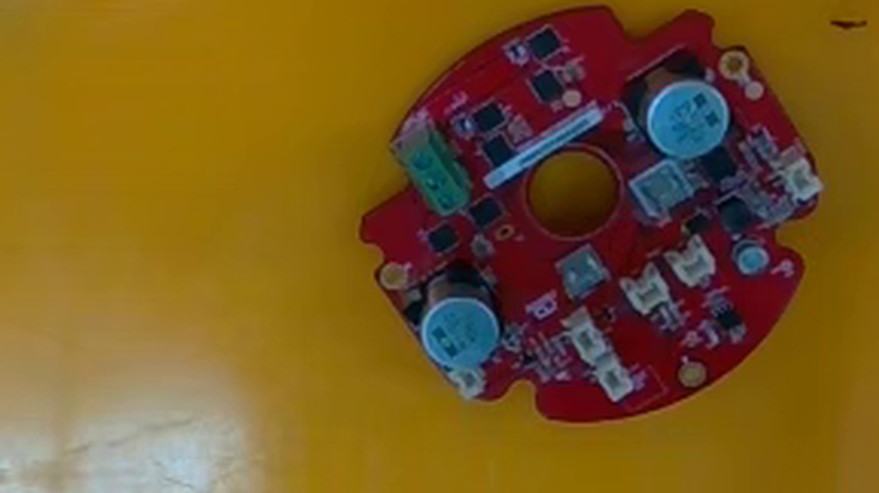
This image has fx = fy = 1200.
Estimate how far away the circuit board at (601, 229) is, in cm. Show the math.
Real size: about 9.1 cm
Opposite edges: (487, 41), (699, 389)
Size in the image = sqrt((699 - 487)^2 + (389 - 41)^2) = 407 px
Depth = focal length * real size / size in the image = 1200 * 9.1 / 407 = 26.8 cm
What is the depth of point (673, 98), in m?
0.232
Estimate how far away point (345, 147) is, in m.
0.257
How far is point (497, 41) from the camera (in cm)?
24.8
